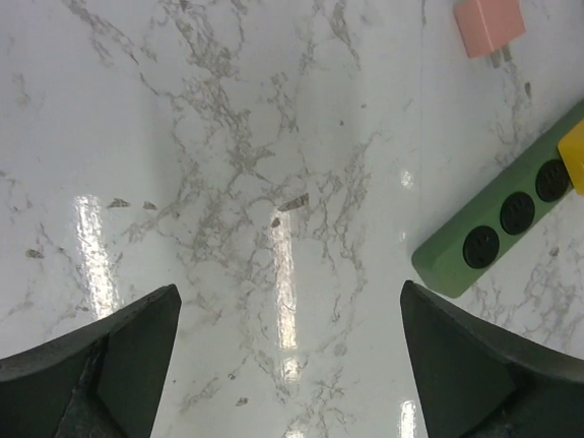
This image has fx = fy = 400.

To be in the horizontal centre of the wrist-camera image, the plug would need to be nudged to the left.
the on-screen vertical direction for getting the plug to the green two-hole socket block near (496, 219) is down
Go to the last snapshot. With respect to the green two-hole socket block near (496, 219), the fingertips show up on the left side of the frame.
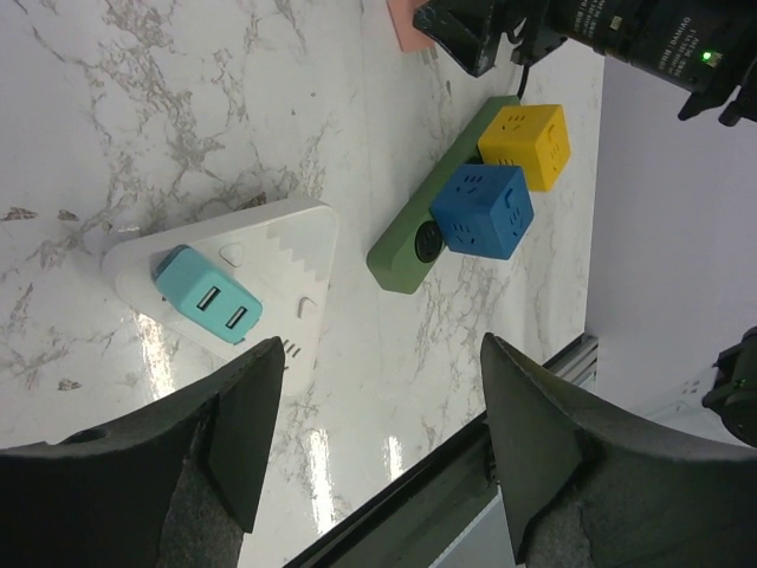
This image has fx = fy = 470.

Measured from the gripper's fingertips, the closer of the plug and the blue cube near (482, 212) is the plug.
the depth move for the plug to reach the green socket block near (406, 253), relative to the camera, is farther
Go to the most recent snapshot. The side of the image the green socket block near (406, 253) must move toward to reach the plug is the left.
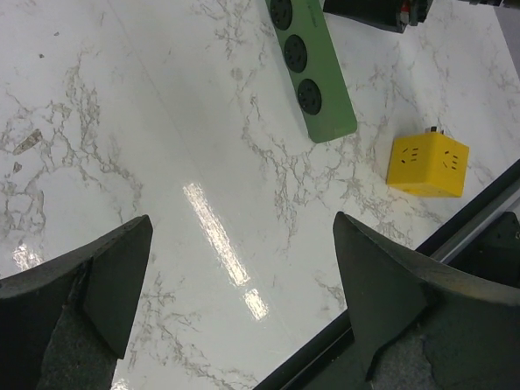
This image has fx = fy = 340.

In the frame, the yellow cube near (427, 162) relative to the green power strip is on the right.
